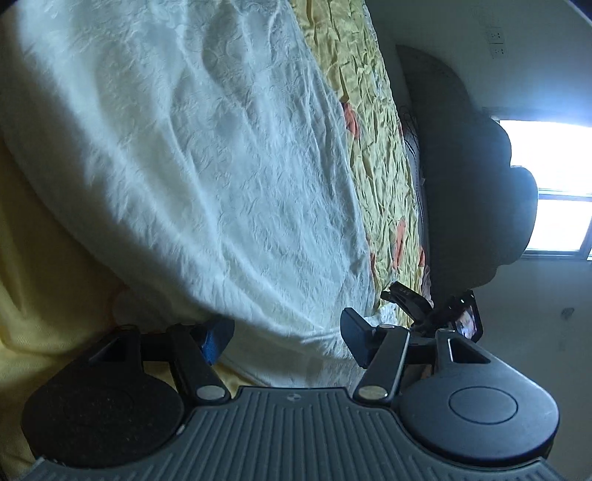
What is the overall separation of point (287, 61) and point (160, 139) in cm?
12.7

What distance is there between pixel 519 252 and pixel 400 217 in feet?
5.492

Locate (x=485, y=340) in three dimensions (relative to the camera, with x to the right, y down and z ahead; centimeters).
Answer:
(170.3, 79.4, 191.5)

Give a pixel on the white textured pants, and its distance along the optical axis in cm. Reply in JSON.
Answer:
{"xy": [207, 166], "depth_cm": 12.6}

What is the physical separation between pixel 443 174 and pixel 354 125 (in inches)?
53.59

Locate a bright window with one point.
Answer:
[555, 192]

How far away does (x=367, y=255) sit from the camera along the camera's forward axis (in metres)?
0.335

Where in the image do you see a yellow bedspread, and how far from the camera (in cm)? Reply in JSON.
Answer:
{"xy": [374, 122], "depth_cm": 43.4}

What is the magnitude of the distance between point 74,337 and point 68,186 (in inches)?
2.32

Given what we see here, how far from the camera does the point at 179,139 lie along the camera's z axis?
108mm

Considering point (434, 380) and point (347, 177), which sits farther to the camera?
point (347, 177)

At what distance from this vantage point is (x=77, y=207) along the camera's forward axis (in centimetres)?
6.7

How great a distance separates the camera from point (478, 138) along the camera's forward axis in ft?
3.805

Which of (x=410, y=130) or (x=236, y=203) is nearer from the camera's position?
(x=236, y=203)

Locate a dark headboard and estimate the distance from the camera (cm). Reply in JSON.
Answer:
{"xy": [466, 177], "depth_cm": 134.6}

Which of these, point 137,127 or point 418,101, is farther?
point 418,101

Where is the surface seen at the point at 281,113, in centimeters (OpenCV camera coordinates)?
(-0.7, -9.5, 17.7)

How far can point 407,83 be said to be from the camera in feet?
3.699

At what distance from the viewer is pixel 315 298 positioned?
0.232m

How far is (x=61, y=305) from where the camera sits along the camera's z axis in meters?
0.077

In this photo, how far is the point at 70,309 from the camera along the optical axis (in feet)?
0.264
